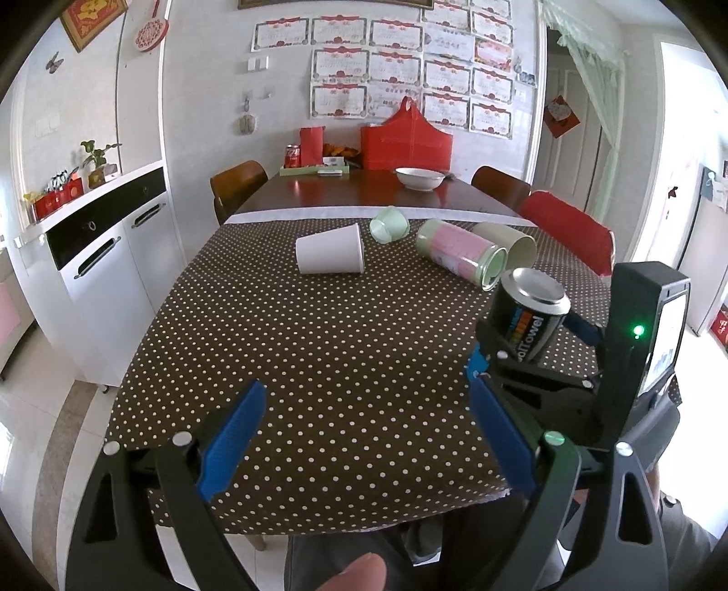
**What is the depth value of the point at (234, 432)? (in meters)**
0.082 m from the camera.

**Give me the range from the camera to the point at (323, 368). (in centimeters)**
About 26.6 cm.

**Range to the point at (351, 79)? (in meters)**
1.034 m.

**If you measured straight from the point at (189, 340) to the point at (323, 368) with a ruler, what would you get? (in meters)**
Somewhere around 0.166 m.

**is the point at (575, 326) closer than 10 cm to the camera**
no

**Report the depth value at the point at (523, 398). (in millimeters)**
138 mm, roughly.

